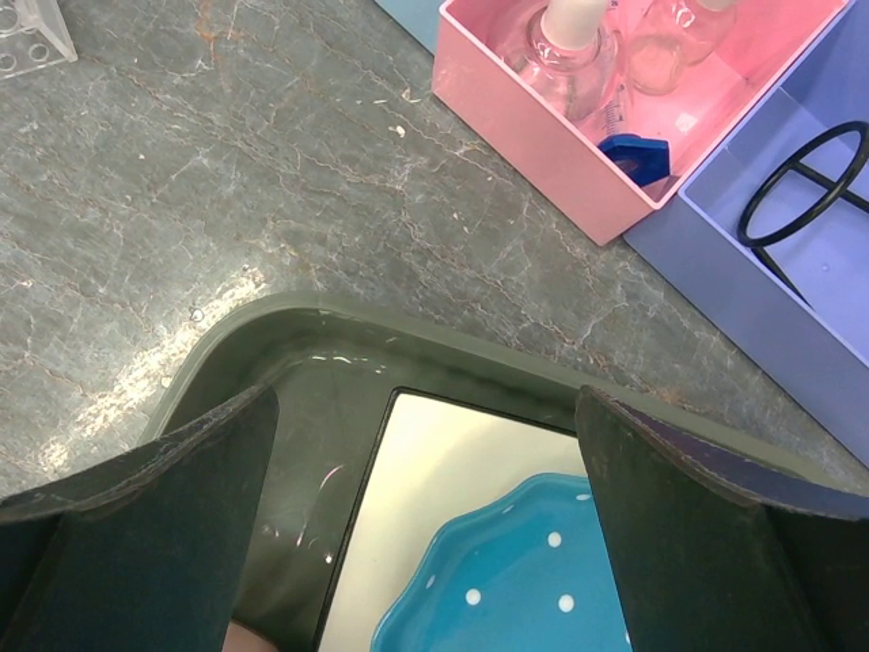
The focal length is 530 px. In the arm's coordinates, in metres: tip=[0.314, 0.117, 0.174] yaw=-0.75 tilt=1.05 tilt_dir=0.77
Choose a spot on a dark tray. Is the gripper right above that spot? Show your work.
Dark tray: at (340, 326)
Spot straight below the gripper: (405, 411)
Error right in the picture ~ -0.033 m
Error up in the picture ~ 0.042 m
Picture right, in the arm's axes = (cos(yaw), sin(yaw)) = (cos(-0.75), sin(-0.75)) = (0.732, -0.682)
Picture up, in the arm's axes = (-sin(yaw), cos(yaw)) = (0.682, 0.732)
Move = error right * picture right + error up * picture up = -0.033 * (0.732, -0.682) + 0.042 * (0.682, 0.732) = (0.004, 0.053) m
New position = tip + move = (0.314, 0.117) + (0.004, 0.053) = (0.318, 0.170) m
Length of the move = sqrt(0.004**2 + 0.053**2) = 0.053 m
Lined up (within 0.02 m)? 0.053 >= 0.02, so no
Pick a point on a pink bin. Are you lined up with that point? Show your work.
Pink bin: at (543, 122)
Spot straight below the gripper: (405, 411)
Error right in the picture ~ 0.069 m
Error up in the picture ~ 0.146 m
Picture right, in the arm's axes = (cos(yaw), sin(yaw)) = (cos(-0.75), sin(-0.75)) = (0.732, -0.682)
Picture up, in the arm's axes = (-sin(yaw), cos(yaw)) = (0.682, 0.732)
Move = error right * picture right + error up * picture up = 0.069 * (0.732, -0.682) + 0.146 * (0.682, 0.732) = (0.150, 0.060) m
New position = tip + move = (0.314, 0.117) + (0.150, 0.060) = (0.464, 0.177) m
Length of the move = sqrt(0.150**2 + 0.060**2) = 0.162 m
Lined up (within 0.02 m)? 0.162 >= 0.02, so no
